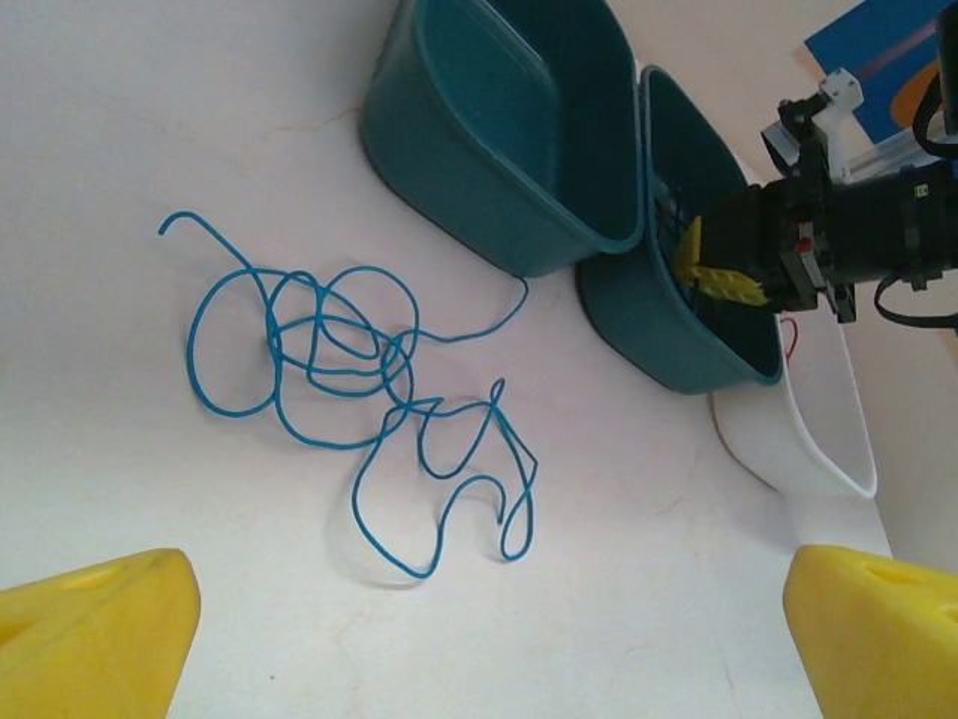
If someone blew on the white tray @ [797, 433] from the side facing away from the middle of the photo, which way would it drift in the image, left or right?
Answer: Left.
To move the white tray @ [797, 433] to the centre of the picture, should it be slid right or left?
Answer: Left.
